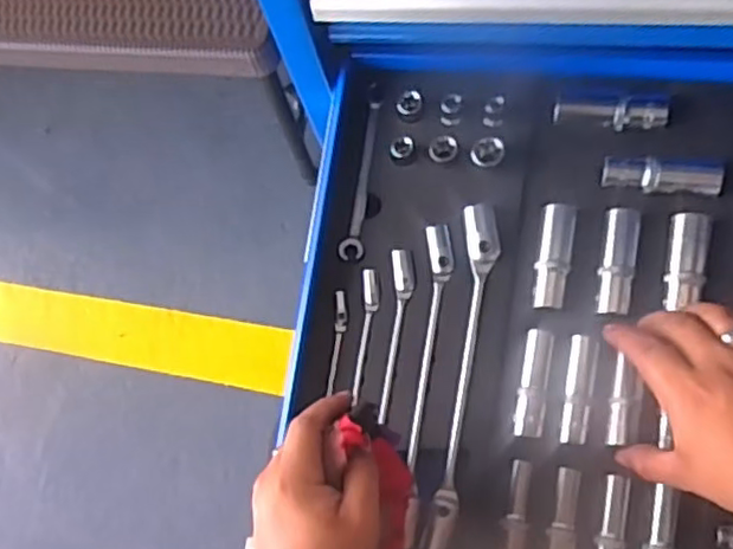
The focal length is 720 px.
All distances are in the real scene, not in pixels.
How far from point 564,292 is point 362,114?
0.214 meters

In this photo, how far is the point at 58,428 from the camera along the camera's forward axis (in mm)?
1164

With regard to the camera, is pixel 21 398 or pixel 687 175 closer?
pixel 687 175

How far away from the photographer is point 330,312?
0.567m

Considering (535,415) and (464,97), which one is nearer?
(535,415)

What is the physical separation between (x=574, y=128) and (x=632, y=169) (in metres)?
0.052

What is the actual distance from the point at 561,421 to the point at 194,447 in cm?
74.9

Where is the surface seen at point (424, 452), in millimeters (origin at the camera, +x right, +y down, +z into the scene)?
(42, 132, 528)

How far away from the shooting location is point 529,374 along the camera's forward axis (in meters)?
0.533

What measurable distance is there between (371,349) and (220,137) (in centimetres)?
76.9

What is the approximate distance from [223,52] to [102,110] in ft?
1.655

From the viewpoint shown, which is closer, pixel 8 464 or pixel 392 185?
pixel 392 185

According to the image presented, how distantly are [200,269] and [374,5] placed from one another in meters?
0.761

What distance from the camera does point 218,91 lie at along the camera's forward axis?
3.988ft

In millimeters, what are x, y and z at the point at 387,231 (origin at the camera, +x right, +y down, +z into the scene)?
(15, -32, 579)

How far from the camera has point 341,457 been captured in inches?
17.40

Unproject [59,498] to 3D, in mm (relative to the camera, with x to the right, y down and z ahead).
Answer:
(-519, 377, 1139)

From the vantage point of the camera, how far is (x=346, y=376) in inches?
21.66

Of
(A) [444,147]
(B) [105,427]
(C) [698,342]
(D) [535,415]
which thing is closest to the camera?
(C) [698,342]

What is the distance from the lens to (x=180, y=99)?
4.042 feet

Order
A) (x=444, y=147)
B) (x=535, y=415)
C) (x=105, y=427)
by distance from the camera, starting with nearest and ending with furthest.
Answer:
(x=535, y=415)
(x=444, y=147)
(x=105, y=427)

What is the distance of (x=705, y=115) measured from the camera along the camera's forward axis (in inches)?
22.64

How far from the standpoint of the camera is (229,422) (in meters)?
1.125
